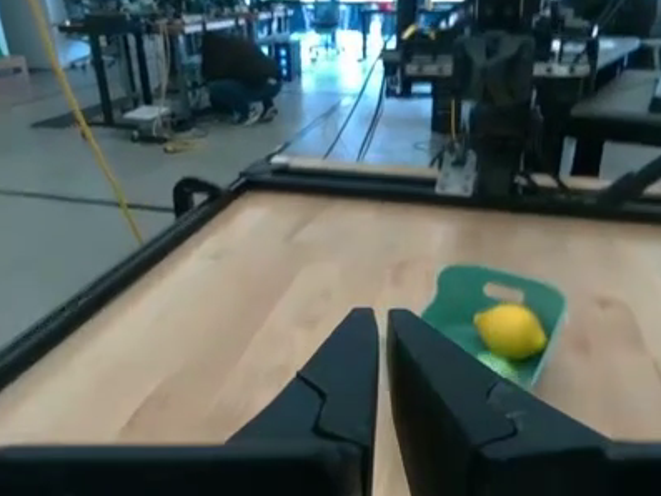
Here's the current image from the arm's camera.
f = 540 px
How wide is the yellow lemon at 510,330, for grasping purposes? Use inches. Tell me briefly.
For the yellow lemon at 510,330, the width is 1.7 inches.
Give me the range from the camera to the yellow lemon at 510,330. Use inches. Tell me briefly.
In camera coordinates, the yellow lemon at 510,330 has a depth of 16.0 inches.
